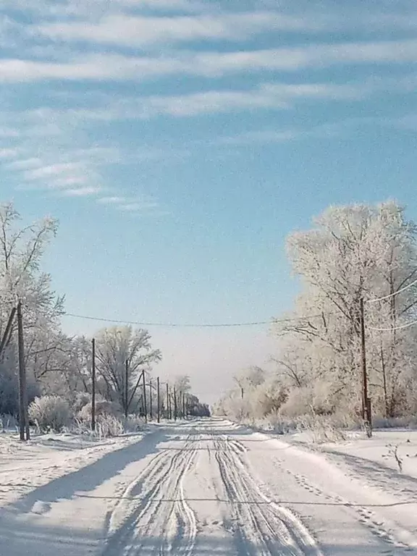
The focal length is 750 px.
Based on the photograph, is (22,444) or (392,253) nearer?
(22,444)

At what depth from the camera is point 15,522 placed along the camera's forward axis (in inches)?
379

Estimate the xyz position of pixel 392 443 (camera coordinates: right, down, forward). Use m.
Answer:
(6.26, 5.65, 25.50)

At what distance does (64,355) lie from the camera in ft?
208

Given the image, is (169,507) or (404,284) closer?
(169,507)

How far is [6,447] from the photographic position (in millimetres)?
28406

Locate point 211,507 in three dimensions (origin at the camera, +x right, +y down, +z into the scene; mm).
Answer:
(49, 3479, 11344)

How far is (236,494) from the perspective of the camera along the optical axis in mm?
13078

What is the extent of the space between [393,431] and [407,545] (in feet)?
86.5

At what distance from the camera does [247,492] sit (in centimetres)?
1329

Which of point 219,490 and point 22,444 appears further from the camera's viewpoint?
point 22,444

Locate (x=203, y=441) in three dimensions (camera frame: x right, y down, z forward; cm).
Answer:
(-24, 735, 3347)

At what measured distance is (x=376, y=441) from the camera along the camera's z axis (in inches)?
1089

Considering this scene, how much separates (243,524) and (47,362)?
5419cm

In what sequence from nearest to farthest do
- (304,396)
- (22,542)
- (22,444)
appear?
(22,542) < (22,444) < (304,396)

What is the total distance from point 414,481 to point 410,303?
97.1 feet

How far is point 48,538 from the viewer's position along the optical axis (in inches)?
343

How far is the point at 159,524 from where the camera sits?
9.77m

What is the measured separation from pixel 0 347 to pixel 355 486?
1470 inches

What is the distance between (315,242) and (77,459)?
2826cm

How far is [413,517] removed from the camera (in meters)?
9.73

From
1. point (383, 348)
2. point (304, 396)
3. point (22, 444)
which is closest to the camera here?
point (22, 444)

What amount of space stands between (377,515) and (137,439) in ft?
84.6
